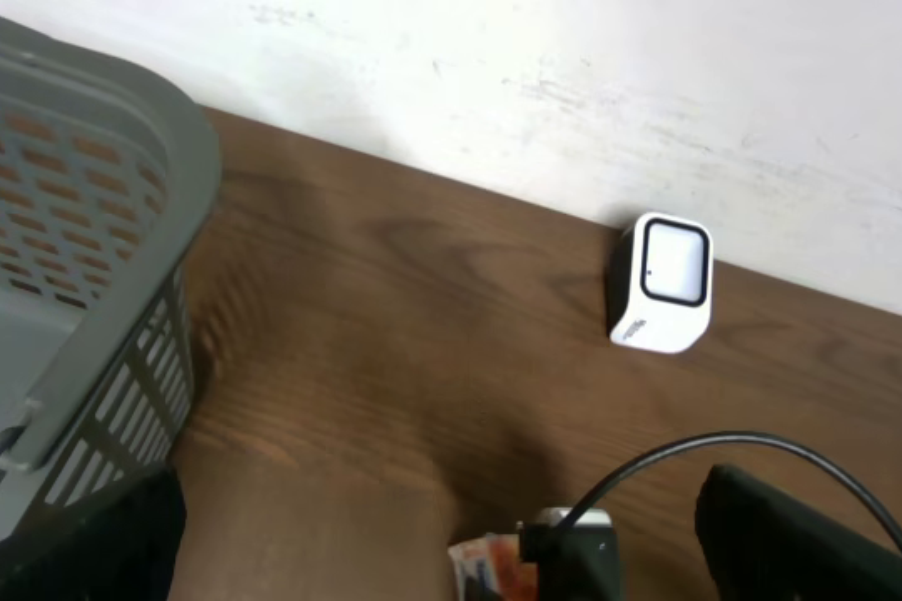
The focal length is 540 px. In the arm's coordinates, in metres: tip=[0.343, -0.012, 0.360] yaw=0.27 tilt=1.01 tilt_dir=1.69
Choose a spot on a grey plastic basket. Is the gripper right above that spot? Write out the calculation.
Grey plastic basket: pixel (59, 164)
Spot straight below the gripper: (318, 590)
Gap right in the image ≈ -0.195 m
Gap up in the image ≈ 0.223 m
Image right, in the arm's axes = (cos(yaw), sin(yaw)) = (cos(0.27), sin(0.27)) = (0.964, 0.267)
Image up, in the arm's axes = (-sin(yaw), cos(yaw)) = (-0.267, 0.964)
Move = gap right × image right + gap up × image up = -0.195 × (0.964, 0.267) + 0.223 × (-0.267, 0.964) = (-0.248, 0.163) m
Target = tip + move = (0.343, -0.012) + (-0.248, 0.163) = (0.095, 0.151) m
Distance to move = √((-0.248)² + 0.163²) = 0.297 m
Lined up (within 0.02 m)? 0.297 ≥ 0.02, so no
